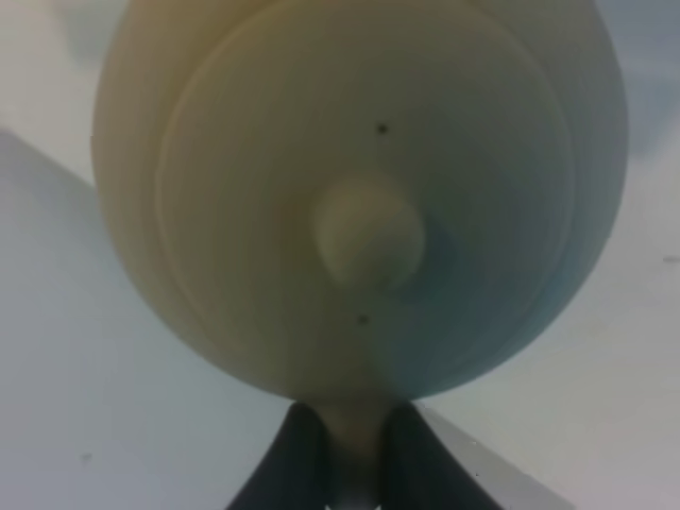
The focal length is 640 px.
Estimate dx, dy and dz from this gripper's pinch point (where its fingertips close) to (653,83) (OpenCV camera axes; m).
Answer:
(0.084, -0.080, 0.061)

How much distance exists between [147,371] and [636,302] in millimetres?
227

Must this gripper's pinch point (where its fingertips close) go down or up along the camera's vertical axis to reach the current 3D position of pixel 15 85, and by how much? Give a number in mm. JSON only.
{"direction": "up", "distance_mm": 100}

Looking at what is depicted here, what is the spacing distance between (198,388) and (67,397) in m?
0.062

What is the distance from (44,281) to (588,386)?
10.16 inches

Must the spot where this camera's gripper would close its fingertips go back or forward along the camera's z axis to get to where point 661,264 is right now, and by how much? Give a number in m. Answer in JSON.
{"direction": "forward", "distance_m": 0.123}

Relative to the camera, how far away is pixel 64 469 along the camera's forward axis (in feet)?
0.983

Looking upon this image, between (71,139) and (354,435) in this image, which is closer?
(354,435)

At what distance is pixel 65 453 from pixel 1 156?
0.137 m

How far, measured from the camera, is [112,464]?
311 millimetres

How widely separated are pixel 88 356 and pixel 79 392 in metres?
0.017

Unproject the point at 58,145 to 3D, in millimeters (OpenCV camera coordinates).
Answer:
(-124, -49, 282)

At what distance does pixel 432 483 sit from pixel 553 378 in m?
0.240

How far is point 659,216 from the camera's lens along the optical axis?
22.8 cm

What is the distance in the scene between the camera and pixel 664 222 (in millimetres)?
229

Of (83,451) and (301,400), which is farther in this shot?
(83,451)

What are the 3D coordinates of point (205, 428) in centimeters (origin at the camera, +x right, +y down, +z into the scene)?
(-7.3, 8.9, 33.9)

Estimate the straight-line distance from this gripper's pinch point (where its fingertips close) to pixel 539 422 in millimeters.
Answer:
244

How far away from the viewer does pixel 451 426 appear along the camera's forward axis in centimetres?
37.7

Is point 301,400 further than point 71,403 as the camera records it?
No

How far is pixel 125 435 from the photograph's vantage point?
316 millimetres

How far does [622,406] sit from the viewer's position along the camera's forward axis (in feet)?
1.030

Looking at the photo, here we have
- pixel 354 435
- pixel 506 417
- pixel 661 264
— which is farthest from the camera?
pixel 506 417

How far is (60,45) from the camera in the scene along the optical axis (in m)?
0.238

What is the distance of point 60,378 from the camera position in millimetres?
302

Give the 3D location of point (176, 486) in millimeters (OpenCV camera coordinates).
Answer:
(-85, 114, 328)

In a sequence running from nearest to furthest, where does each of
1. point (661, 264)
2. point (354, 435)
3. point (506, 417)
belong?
point (354, 435) → point (661, 264) → point (506, 417)
